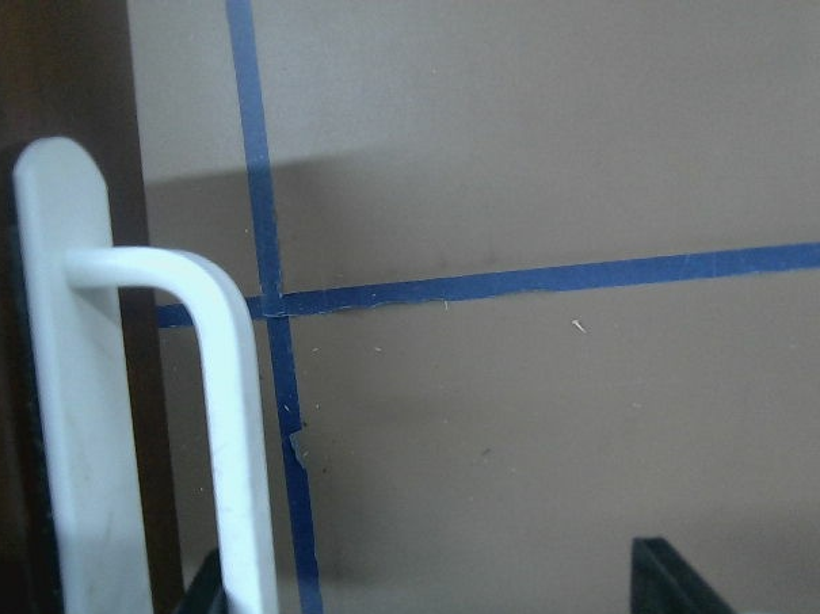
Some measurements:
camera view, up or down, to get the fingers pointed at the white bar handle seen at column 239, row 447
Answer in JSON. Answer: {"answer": "up"}
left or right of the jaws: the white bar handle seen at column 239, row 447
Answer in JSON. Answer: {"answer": "left"}
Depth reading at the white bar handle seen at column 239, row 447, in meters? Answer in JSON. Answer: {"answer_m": 0.123}
